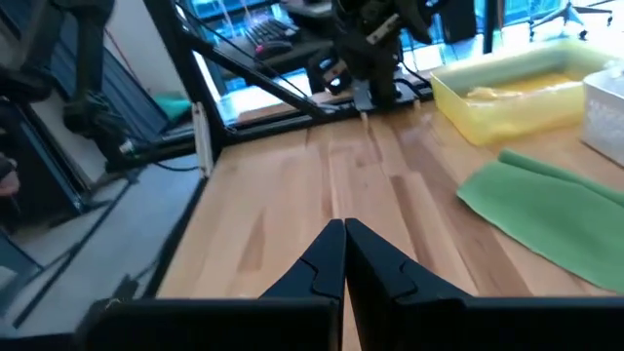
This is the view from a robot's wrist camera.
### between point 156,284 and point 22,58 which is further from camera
Point 22,58

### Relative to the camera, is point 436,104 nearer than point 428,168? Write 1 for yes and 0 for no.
0

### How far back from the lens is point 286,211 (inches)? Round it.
18 in

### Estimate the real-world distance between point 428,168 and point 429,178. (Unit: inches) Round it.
1 in

